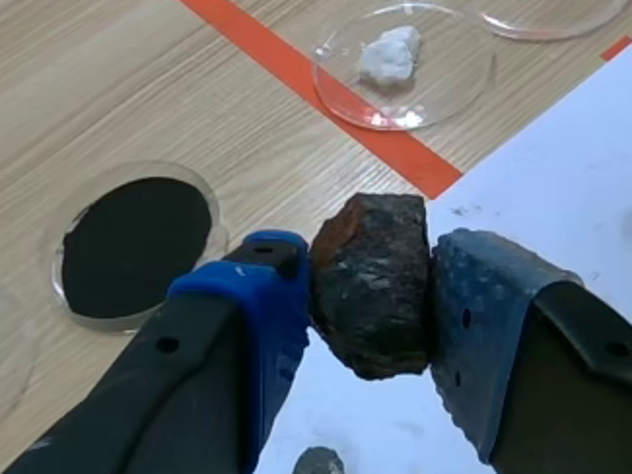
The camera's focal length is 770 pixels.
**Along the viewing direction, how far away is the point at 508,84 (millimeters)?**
379 mm

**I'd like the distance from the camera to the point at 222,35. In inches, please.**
17.3 in

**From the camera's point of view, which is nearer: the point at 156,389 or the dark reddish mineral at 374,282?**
the point at 156,389

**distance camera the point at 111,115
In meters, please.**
0.419 m

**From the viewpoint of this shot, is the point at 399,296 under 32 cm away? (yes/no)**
yes

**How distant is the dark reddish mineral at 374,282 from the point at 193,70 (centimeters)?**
31.4 cm

